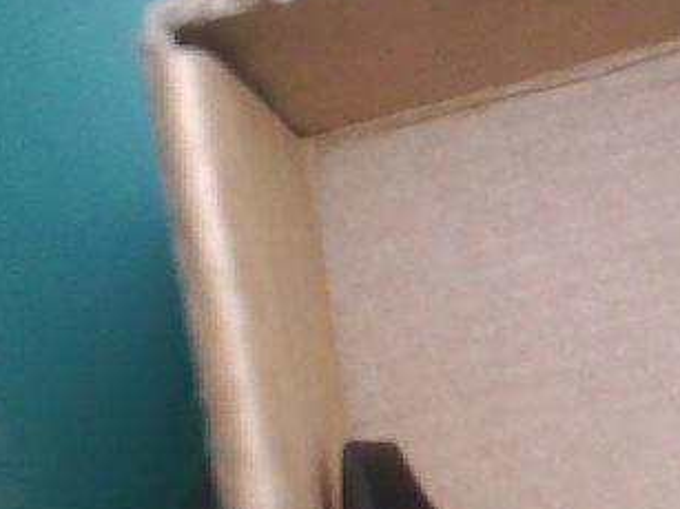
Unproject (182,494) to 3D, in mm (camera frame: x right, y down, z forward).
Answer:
(-26, 40, 183)

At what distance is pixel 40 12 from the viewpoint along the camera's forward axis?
0.580 feet

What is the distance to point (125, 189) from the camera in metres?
0.180

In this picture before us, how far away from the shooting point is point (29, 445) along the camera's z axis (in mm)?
181

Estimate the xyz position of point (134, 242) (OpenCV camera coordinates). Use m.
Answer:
(-0.034, -0.002, 0.180)

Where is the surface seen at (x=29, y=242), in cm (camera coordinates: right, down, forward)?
(-5.1, -0.2, 17.9)

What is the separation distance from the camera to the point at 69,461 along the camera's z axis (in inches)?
7.17

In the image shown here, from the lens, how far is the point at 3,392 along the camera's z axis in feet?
0.593

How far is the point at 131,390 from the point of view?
18.2 centimetres

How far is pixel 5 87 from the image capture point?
177 mm

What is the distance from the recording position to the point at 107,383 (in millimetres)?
182

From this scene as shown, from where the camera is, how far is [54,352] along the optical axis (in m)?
0.181
